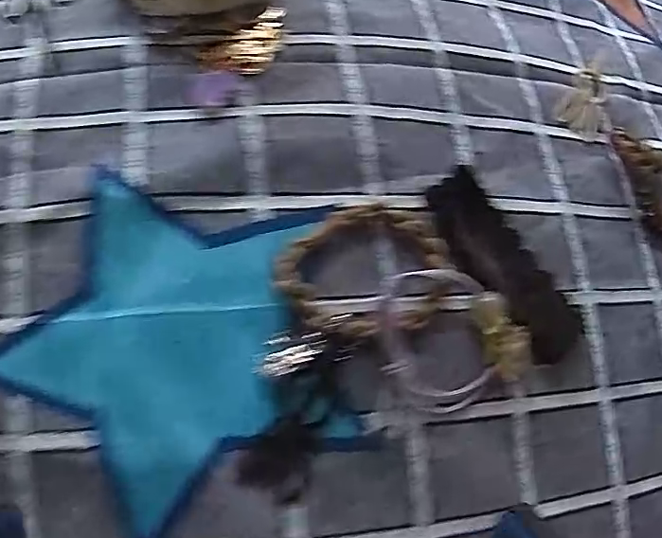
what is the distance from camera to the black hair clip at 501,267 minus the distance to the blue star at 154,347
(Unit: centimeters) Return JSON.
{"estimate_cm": 3.4}

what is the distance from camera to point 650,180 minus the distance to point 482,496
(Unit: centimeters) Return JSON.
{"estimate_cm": 6.0}

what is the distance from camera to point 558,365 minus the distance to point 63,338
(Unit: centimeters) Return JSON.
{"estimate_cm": 3.7}

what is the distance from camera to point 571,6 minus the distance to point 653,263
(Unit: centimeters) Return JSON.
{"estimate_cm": 5.0}

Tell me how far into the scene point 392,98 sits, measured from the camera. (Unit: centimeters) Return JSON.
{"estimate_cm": 23.4}

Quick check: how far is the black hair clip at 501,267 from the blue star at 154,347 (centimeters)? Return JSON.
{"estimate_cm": 12.8}

